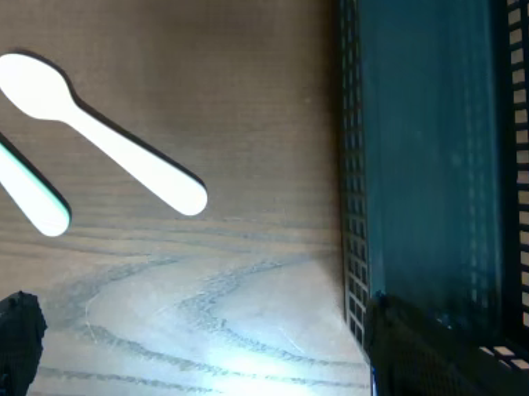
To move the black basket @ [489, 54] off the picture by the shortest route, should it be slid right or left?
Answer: right
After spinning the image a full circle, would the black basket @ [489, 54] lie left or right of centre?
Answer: right
